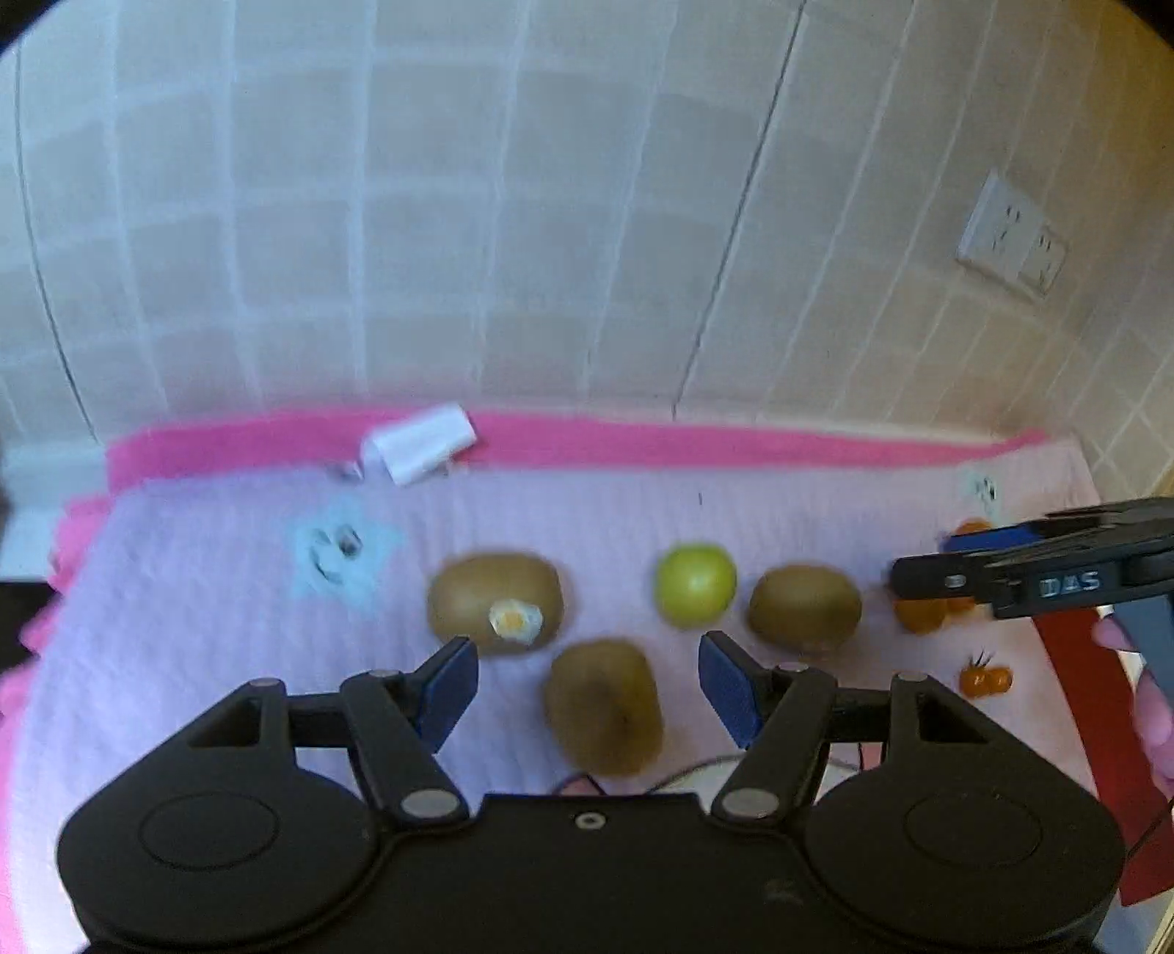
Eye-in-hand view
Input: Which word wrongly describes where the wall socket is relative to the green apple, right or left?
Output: left
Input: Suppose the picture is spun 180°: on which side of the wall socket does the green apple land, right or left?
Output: right
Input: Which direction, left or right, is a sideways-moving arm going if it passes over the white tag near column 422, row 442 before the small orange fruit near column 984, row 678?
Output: right
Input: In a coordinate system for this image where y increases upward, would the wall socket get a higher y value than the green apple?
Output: yes
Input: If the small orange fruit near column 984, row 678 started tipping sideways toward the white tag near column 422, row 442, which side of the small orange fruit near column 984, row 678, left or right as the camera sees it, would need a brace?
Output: left
